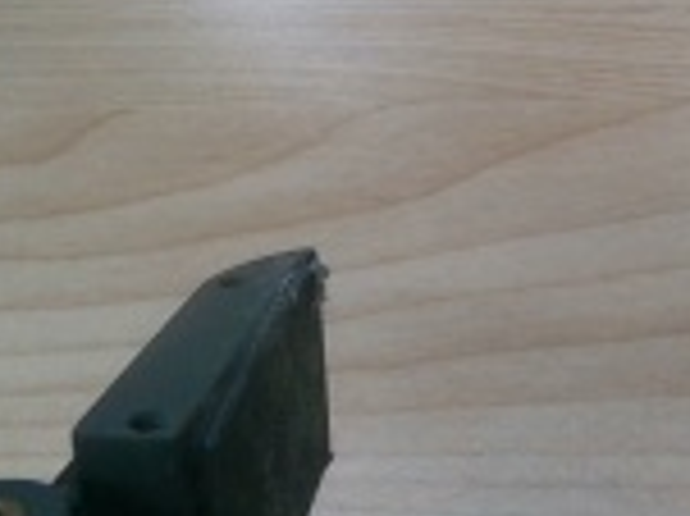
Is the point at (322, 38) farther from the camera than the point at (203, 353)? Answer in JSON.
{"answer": true}
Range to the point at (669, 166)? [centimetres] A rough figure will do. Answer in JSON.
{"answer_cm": 15}
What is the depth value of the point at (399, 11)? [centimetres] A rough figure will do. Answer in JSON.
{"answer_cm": 19}
